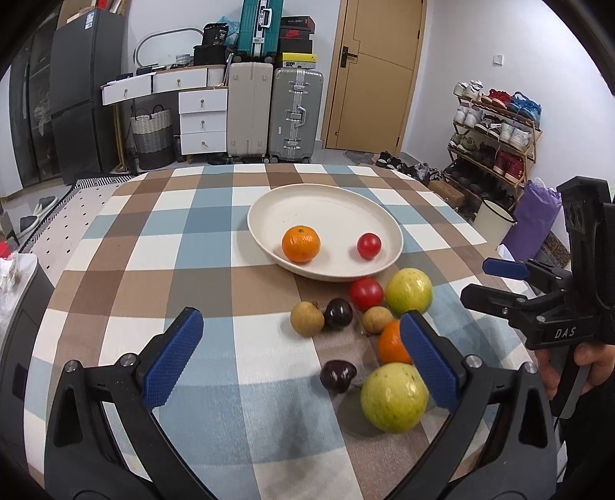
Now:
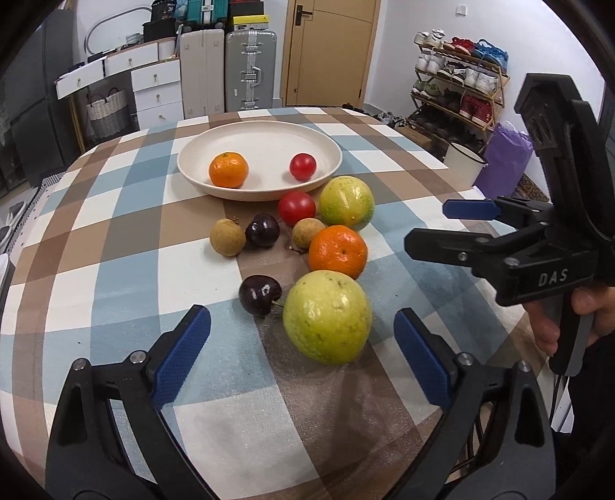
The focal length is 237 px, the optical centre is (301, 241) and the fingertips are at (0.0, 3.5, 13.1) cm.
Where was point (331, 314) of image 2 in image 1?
[406, 401]
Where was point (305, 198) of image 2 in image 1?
[375, 285]
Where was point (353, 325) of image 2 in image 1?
[419, 408]
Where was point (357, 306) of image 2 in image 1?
[423, 395]
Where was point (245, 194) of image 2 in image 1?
[322, 276]
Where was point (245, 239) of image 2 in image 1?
[323, 323]
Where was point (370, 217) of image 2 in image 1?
[428, 308]
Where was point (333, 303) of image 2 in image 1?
[408, 393]
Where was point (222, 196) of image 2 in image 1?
[295, 271]
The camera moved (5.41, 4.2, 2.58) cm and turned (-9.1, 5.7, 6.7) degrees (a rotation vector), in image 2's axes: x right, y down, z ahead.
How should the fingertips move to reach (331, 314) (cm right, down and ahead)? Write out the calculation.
Same point in image 1: (406, 401)
Lens distortion: too large to triangulate
Depth by eye ≈ 12.0 cm
Right of the camera = (x - centre x) × depth / focal length = (331 - 301) × 12.0 / 237 = 1.5 cm
Down from the camera = (y - centre y) × depth / focal length = (314 - 241) × 12.0 / 237 = 3.7 cm
Offset = (right, down, depth) - fingertips = (1.5, 3.7, 12.0) - (0.0, 3.5, 13.1) = (1.5, 0.2, -1.1) cm
If I closed now, would that point be between the fingertips? yes
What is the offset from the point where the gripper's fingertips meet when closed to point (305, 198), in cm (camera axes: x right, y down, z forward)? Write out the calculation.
Same point in image 1: (375, 285)
Lens distortion: too large to triangulate
Depth by eye ≈ 22.6 cm
Right of the camera = (x - centre x) × depth / focal length = (305 - 301) × 22.6 / 237 = 0.4 cm
Down from the camera = (y - centre y) × depth / focal length = (198 - 241) × 22.6 / 237 = -4.1 cm
Offset = (right, down, depth) - fingertips = (0.4, -4.1, 22.6) - (0.0, 3.5, 13.1) = (0.4, -7.6, 9.5) cm
If I closed now, would that point be between the fingertips? no
